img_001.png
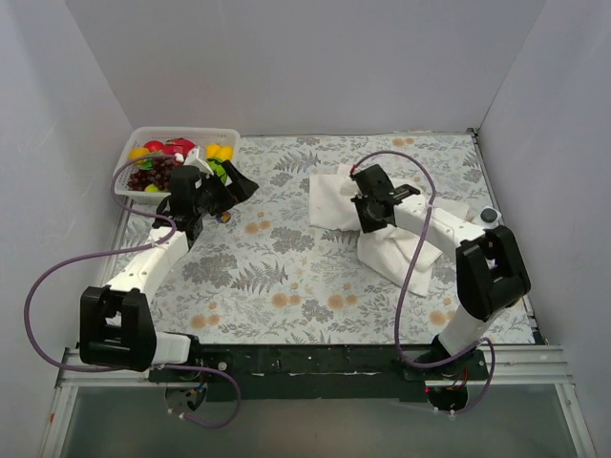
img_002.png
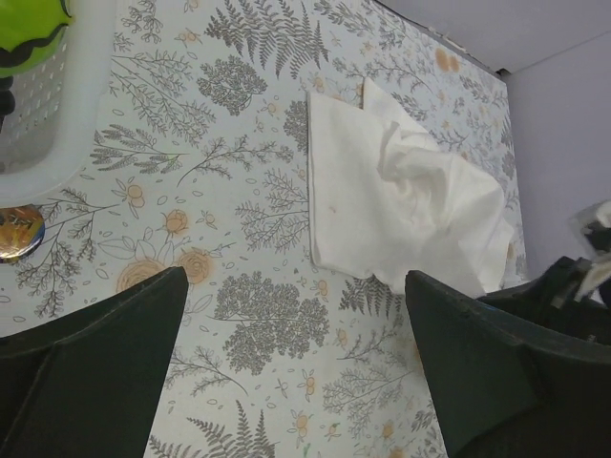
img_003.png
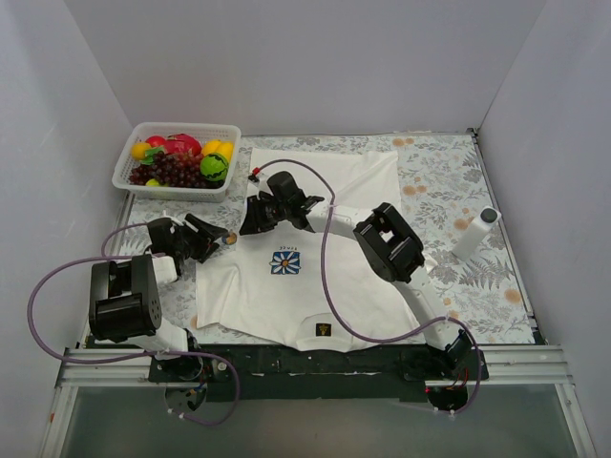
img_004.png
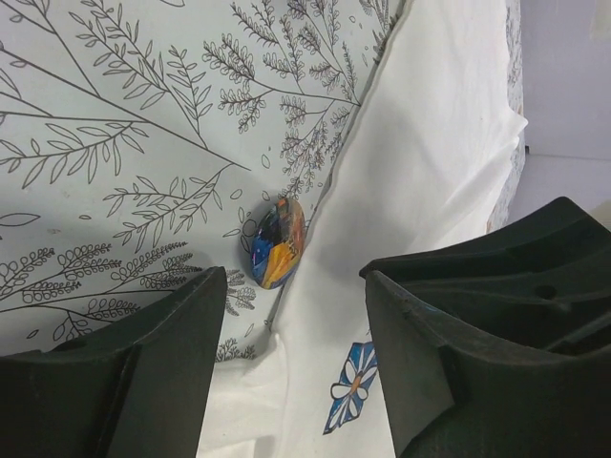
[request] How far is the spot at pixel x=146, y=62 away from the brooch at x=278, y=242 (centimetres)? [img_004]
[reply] 8.8 centimetres
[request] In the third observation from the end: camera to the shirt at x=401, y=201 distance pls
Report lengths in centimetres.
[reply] 46.4 centimetres
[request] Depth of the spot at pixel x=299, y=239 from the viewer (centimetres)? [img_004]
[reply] 18.9 centimetres
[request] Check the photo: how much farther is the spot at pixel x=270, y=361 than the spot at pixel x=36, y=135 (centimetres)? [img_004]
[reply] 9.1 centimetres
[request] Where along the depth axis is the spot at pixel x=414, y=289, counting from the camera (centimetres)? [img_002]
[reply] 13.7 centimetres
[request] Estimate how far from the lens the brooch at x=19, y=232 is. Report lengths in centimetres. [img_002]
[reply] 23.1 centimetres
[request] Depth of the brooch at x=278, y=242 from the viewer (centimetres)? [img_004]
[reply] 16.8 centimetres
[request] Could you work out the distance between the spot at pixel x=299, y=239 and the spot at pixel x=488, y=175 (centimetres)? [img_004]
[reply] 44.2 centimetres
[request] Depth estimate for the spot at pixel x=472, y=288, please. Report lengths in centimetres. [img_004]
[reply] 17.7 centimetres
